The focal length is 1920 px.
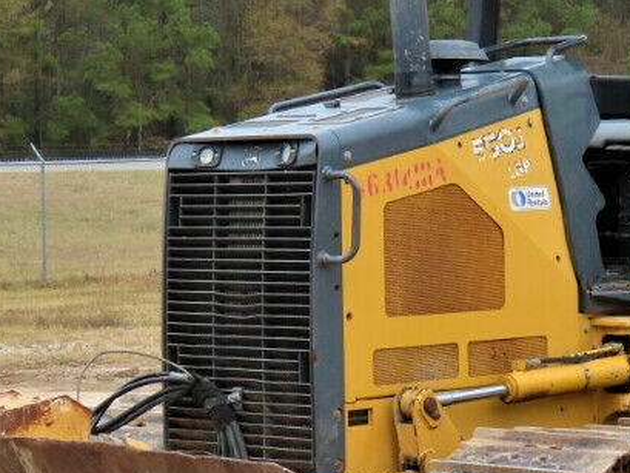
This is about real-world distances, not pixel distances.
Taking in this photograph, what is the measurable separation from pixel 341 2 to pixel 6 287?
2817cm

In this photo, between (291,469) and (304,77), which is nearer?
(291,469)

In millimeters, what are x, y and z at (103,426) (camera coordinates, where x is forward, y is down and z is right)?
(7818, 764, -850)

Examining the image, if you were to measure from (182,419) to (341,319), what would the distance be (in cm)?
88

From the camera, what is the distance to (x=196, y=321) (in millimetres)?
7458

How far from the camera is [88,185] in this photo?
111ft

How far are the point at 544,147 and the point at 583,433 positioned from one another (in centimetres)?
131

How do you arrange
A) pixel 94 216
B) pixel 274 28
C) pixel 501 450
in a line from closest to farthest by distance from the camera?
1. pixel 501 450
2. pixel 94 216
3. pixel 274 28

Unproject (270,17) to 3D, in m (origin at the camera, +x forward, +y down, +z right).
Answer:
(51.95, -5.89, -1.20)

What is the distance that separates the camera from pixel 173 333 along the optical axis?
7.54 m

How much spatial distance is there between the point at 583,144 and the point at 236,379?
178 cm

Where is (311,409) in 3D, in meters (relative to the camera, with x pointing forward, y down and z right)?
(7.07, 0.63, -0.01)

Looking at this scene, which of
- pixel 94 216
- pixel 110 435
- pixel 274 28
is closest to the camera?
pixel 110 435

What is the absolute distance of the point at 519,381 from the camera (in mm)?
7494

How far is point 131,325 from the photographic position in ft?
67.4

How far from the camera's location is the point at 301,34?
51539mm

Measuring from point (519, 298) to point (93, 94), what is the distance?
47309 mm

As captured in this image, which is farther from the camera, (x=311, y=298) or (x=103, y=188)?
(x=103, y=188)

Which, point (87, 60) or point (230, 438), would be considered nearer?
point (230, 438)

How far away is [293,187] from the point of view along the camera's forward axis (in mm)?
7122

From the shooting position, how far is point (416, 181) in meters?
7.32

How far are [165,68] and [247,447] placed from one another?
45045 mm

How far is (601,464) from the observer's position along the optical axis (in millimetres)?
6578
